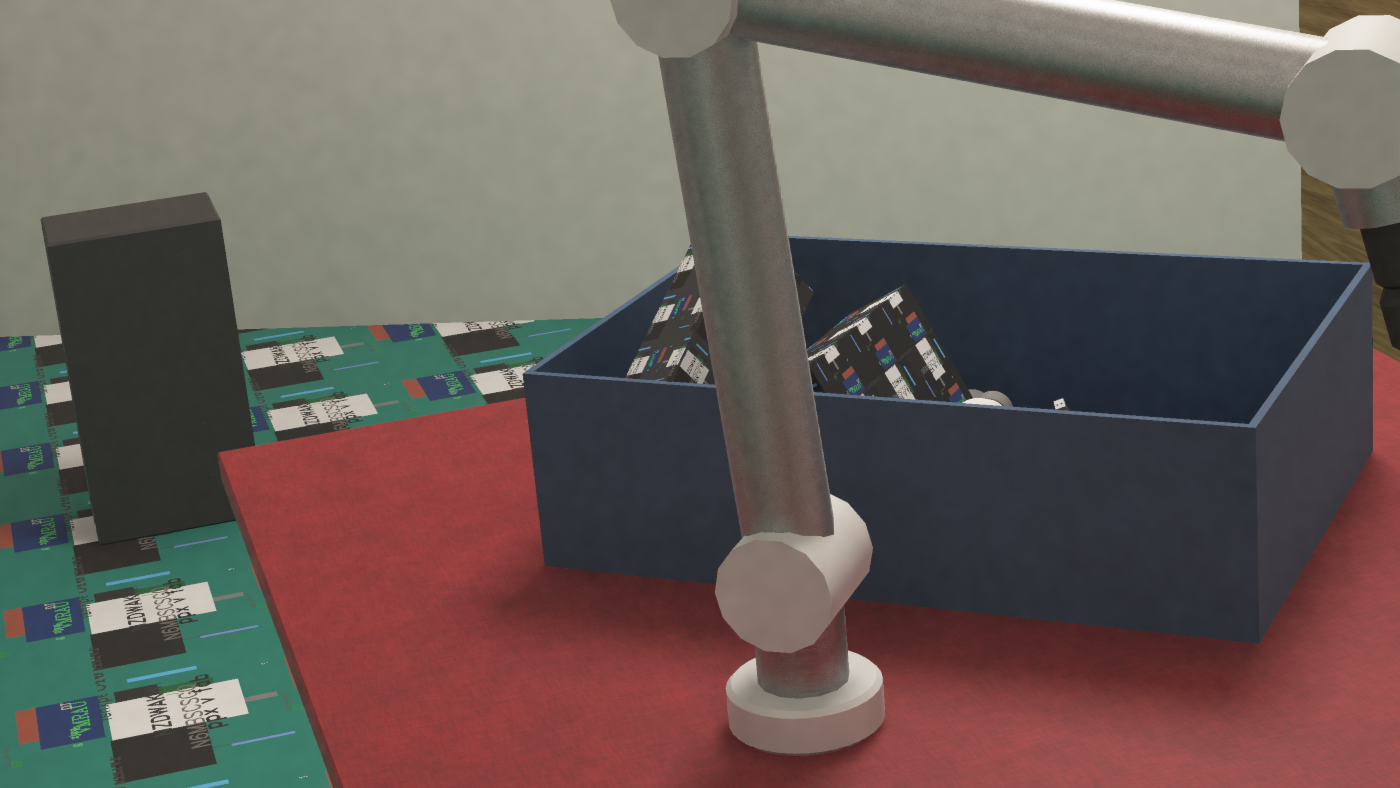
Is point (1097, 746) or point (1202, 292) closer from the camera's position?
point (1097, 746)

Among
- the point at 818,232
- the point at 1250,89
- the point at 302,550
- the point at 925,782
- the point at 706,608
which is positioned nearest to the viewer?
the point at 1250,89

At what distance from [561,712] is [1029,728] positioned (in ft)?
1.128

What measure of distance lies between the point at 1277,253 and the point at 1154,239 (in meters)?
0.229

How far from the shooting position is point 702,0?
1.681m

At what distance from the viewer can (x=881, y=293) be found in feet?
7.971

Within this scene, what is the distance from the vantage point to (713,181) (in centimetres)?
173.7

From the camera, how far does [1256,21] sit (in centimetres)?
481.8

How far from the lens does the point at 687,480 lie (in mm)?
2115

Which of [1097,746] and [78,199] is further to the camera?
[78,199]

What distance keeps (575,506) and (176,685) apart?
5.764ft

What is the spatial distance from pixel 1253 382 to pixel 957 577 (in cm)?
41.6

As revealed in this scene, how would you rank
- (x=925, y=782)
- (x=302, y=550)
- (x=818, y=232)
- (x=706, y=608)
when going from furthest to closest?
(x=818, y=232), (x=302, y=550), (x=706, y=608), (x=925, y=782)

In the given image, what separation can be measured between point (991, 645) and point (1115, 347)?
17.91 inches

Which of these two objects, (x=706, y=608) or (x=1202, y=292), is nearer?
(x=706, y=608)

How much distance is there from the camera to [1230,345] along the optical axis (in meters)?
2.302

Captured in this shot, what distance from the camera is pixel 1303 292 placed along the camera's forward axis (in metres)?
2.257

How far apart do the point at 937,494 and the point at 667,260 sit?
316.9 cm

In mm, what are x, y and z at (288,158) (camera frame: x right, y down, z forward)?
(-811, -464, 5220)

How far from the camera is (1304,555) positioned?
2067 millimetres

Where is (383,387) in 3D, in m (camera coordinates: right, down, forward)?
(-0.591, -0.012, 4.941)

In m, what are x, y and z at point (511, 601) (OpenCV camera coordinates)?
(-0.152, 0.168, 2.141)

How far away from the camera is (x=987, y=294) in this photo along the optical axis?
93.87 inches
